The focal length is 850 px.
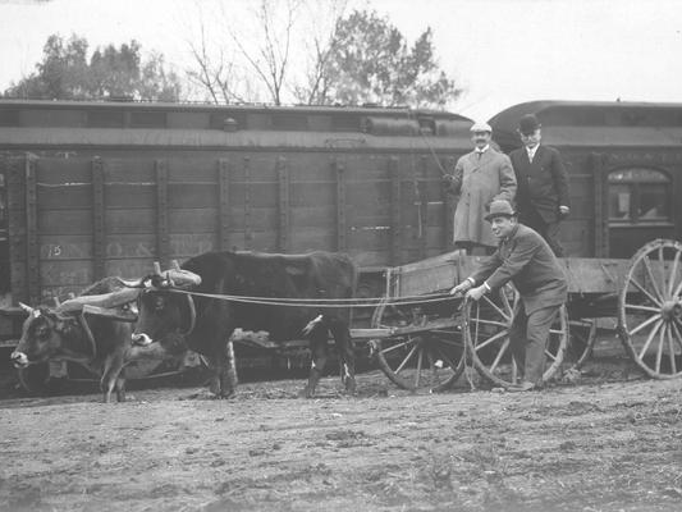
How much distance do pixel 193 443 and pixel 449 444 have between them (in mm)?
1763

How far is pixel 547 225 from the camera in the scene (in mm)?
9363

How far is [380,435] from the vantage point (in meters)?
6.02

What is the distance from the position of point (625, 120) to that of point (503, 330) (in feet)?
26.7

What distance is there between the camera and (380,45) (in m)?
29.1

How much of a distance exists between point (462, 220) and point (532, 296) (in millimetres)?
1590

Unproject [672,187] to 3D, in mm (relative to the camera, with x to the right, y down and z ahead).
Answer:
(6001, -1240, 15188)

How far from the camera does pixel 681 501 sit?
4.88 meters

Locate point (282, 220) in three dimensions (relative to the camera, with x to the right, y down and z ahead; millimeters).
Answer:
(-738, -442, 10692)

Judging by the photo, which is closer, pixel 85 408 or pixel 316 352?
pixel 85 408

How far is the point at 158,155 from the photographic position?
13.0 metres

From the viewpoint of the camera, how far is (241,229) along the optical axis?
10630mm

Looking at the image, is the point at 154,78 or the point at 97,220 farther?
the point at 154,78

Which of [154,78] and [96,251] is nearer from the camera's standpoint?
[96,251]

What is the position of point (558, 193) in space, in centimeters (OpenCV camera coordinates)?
(239, -68, 924)

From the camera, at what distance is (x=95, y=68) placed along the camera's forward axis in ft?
121

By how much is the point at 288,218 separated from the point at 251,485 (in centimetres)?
607

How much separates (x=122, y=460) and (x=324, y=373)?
6591 mm

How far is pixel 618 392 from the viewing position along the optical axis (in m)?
7.84

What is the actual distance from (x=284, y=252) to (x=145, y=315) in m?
2.72

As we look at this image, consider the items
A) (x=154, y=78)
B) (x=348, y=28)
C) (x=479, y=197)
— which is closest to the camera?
(x=479, y=197)

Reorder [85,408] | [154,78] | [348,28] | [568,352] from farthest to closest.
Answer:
[154,78], [348,28], [568,352], [85,408]

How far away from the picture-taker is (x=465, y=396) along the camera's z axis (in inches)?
307
